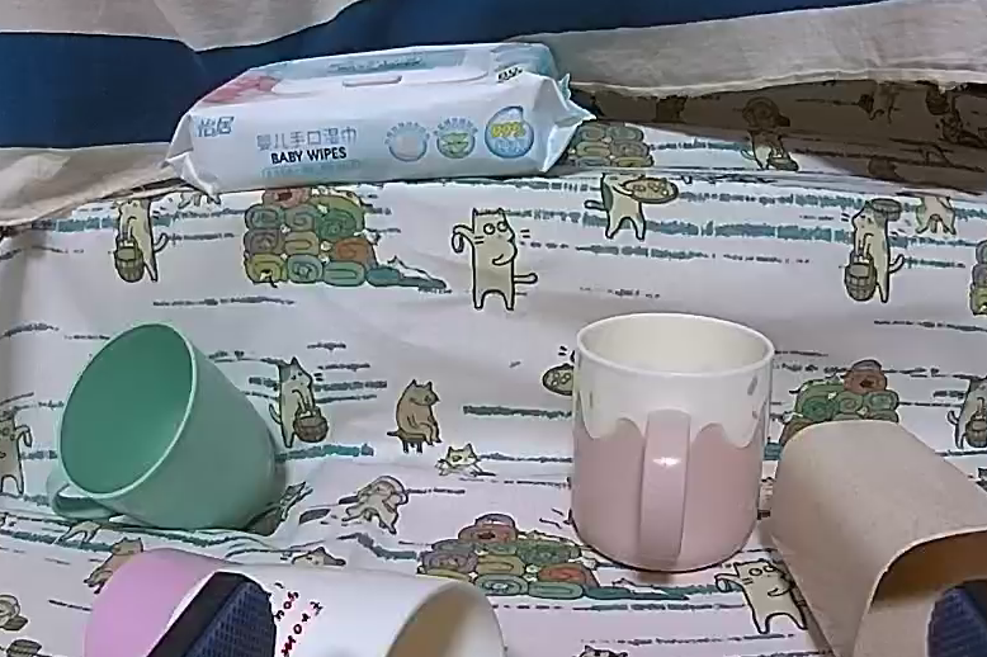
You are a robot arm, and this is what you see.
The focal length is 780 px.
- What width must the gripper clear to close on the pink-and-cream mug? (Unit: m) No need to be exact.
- 0.08m
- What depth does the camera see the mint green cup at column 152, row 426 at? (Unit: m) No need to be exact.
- 0.35m
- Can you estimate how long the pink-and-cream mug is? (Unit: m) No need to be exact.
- 0.12m
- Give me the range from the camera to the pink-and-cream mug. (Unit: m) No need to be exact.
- 0.29m
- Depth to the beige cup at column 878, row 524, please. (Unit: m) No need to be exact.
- 0.24m
